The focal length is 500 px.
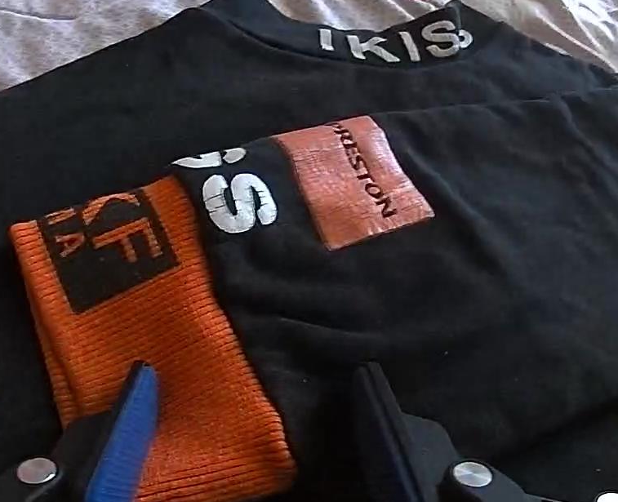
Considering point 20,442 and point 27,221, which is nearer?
point 20,442

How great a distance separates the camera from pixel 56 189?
13.2 cm

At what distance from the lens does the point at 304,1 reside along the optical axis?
0.24 meters

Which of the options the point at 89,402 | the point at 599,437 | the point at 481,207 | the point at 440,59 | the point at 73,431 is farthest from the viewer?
the point at 440,59

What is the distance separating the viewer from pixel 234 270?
0.13 meters

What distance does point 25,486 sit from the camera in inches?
2.48

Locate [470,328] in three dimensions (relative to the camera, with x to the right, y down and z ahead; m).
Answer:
(0.045, 0.021, 0.134)

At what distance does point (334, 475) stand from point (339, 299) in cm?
4.7

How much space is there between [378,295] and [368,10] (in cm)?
17.8

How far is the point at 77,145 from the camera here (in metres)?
0.14

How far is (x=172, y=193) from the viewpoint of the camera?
0.13 metres

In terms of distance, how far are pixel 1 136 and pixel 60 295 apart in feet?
0.22

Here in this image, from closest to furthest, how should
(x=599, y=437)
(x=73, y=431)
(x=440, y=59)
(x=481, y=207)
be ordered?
1. (x=73, y=431)
2. (x=599, y=437)
3. (x=481, y=207)
4. (x=440, y=59)

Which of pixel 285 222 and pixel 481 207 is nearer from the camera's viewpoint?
pixel 285 222

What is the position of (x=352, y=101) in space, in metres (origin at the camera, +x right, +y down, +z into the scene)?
(0.017, -0.056, 0.184)

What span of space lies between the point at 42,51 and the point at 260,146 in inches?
4.55

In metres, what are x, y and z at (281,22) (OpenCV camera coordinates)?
(-0.010, -0.098, 0.200)

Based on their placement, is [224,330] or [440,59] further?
[440,59]

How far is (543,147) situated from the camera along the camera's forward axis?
0.20 meters

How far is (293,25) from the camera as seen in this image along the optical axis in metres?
0.20

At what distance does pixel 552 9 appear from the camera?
292mm

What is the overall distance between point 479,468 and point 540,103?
0.633 feet
